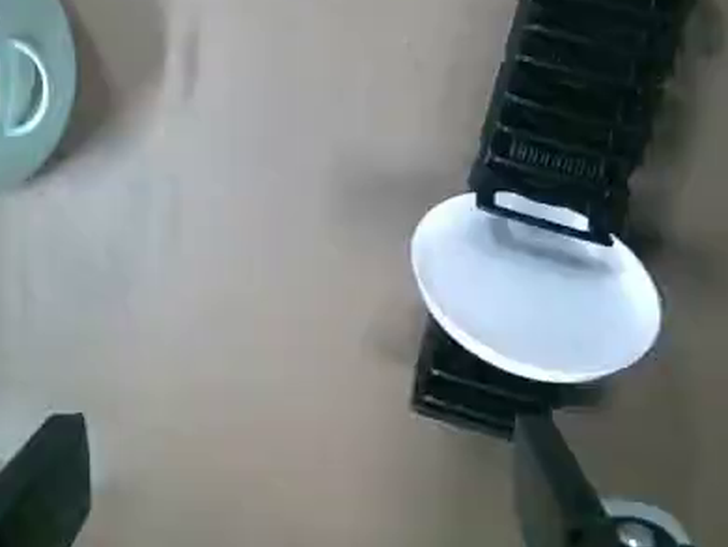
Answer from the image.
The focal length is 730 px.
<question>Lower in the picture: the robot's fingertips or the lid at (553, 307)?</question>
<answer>the robot's fingertips</answer>
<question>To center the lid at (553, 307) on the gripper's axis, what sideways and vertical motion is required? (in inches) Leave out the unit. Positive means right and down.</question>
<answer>(6.3, 3.5)</answer>
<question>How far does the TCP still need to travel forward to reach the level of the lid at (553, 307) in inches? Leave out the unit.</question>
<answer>14.5</answer>
